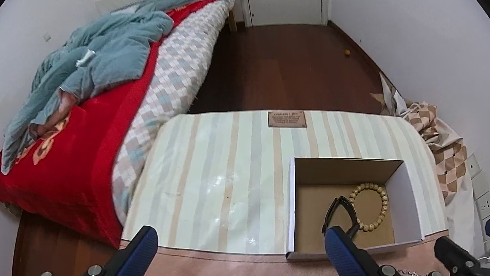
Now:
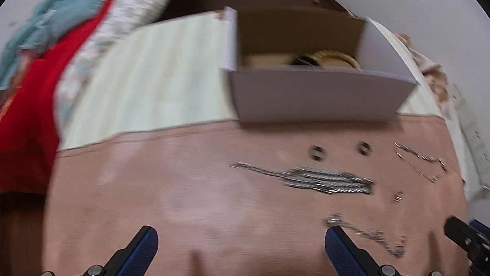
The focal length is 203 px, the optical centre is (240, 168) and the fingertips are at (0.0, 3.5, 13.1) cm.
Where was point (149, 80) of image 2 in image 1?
[210, 196]
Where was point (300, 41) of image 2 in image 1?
[342, 177]
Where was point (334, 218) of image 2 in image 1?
out of view
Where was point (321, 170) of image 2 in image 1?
out of view
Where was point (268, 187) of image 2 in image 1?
out of view
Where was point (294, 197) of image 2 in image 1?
out of view
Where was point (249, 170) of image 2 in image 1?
out of view
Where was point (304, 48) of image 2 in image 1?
[345, 181]
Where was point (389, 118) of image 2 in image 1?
[397, 250]
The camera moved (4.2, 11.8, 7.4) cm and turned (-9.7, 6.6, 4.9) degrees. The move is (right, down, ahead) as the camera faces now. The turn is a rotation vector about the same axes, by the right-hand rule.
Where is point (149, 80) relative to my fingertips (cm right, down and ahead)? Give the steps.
In image 1: (210, 196)
Lens distortion: too large to triangulate
Estimated depth ≈ 24.0 cm
Right of the camera ≈ -12.4 cm
Down from the camera ≈ -12.1 cm
Offset = (right, down, depth) − fingertips = (-12.4, -12.1, 24.0) − (0.0, 3.5, 13.1) = (-12.4, -15.6, 10.9) cm
Would closing now pinch that exact spot? no
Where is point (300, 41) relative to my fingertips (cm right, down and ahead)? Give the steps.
In image 1: (342, 177)
Lens distortion: too large to triangulate
Estimated depth ≈ 21.7 cm
Right of the camera ≈ 7.7 cm
Down from the camera ≈ -16.3 cm
Offset = (right, down, depth) − fingertips = (7.7, -16.3, 21.7) − (0.0, 3.5, 13.1) = (7.7, -19.8, 8.6) cm
Would closing now pinch that exact spot? no
